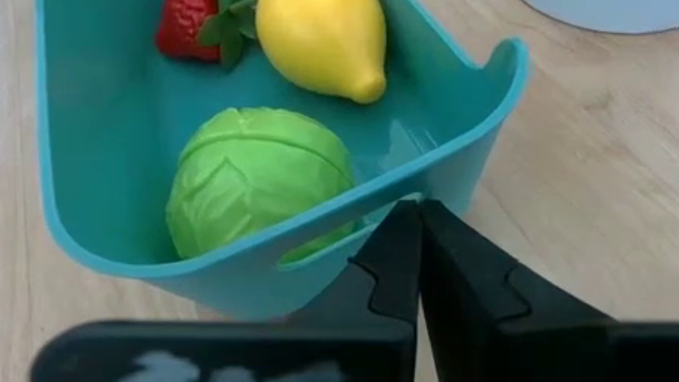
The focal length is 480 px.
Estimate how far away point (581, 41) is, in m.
0.190
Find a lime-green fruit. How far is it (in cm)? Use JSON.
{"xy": [264, 160], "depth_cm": 11.9}
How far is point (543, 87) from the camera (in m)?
0.178
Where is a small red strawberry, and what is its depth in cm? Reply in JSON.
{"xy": [208, 21], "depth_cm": 18.3}
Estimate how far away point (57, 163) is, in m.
0.108
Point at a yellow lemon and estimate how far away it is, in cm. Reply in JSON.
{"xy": [321, 21], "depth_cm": 15.4}
